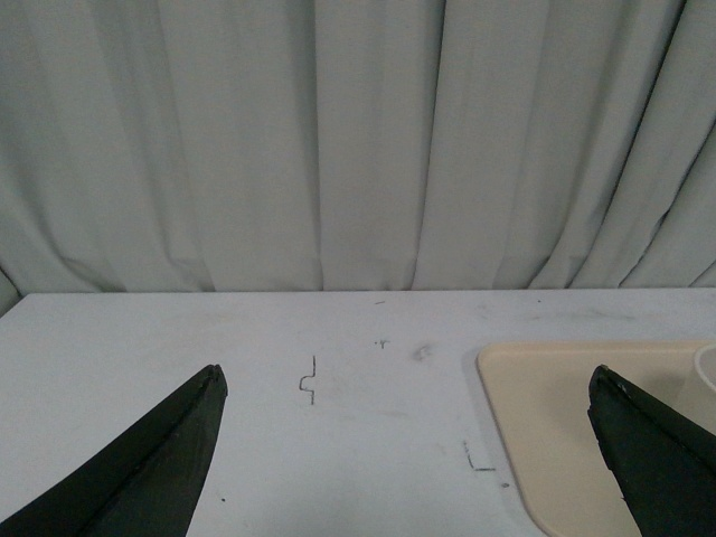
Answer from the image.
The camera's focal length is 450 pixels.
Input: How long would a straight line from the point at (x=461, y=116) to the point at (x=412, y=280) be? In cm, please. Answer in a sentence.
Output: The straight-line distance between the point at (x=461, y=116) and the point at (x=412, y=280) is 22.0 cm.
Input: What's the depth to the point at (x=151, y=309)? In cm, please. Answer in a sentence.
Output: Relative to the camera, the point at (x=151, y=309) sits at a depth of 57.4 cm.
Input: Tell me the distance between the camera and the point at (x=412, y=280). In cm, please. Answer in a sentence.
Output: From the lens, the point at (x=412, y=280) is about 58.9 cm away.
